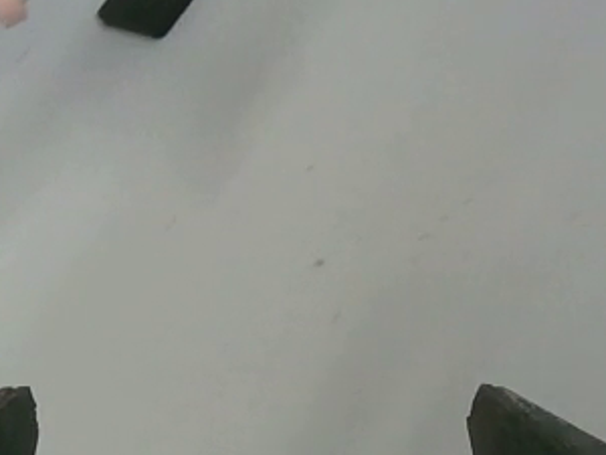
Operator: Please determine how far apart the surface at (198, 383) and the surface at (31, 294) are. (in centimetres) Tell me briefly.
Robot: The surface at (198, 383) and the surface at (31, 294) are 14.5 centimetres apart.
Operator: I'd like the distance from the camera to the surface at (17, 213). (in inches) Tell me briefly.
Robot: The surface at (17, 213) is at a depth of 21.1 inches.
